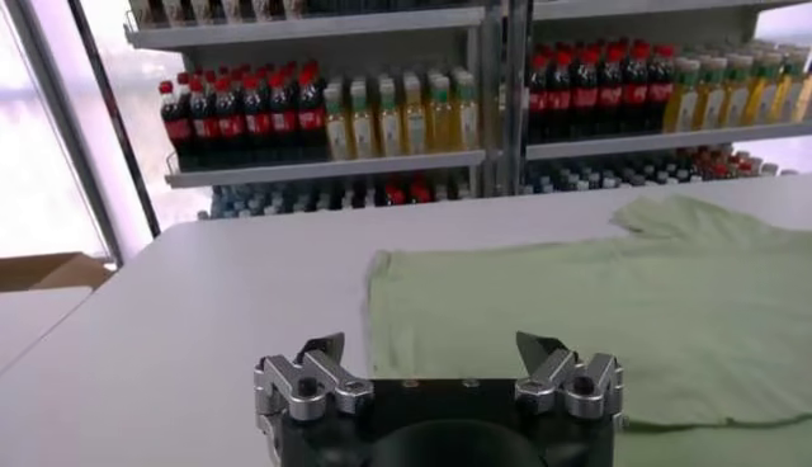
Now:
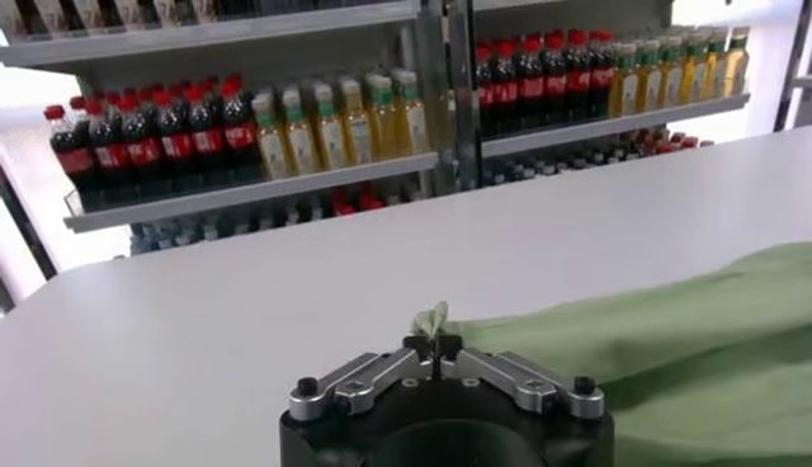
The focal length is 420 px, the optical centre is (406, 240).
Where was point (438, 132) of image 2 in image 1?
[491, 131]
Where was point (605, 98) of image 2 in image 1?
[661, 113]
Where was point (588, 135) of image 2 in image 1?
[639, 147]
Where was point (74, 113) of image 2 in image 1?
[179, 87]
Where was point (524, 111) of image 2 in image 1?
[575, 119]
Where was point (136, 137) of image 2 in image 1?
[226, 113]
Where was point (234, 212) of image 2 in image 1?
[298, 183]
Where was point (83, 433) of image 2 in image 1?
[191, 338]
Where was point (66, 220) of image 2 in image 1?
[166, 177]
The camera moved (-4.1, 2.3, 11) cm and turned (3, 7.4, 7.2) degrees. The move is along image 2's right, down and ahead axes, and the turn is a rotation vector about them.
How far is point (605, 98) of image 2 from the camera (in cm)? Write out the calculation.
Match in image 1: (661, 113)
Lens distortion: small
With the camera's turn undone = (661, 113) rotated by (-3, -7.4, -7.2) degrees = (574, 119)
Disparity in x = 574 − 605 = -31 px
Pixels from centre = 574 − 406 = 168 px
Depth = (focal length × move right − pixels from centre × move ahead) / disparity = (420 × (-4.1) − 168 × 11) / (-31) = (-1722 − 1848) / (-31) = -3570 / (-31) = 115.2 cm
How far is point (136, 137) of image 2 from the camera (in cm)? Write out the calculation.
Match in image 1: (226, 113)
Lens distortion: small
With the camera's turn undone = (226, 113) rotated by (-3, -7.4, -7.2) degrees = (146, 157)
Disparity in y = 157 − 137 = 20 px
Pixels from centre = 157 − 240 = -83 px
Depth = (focal length × move down − pixels from centre × move ahead) / disparity = (420 × 2.3 − (-83) × 11) / 20 = (966 − (-913)) / 20 = 1879 / 20 = 94.0 cm
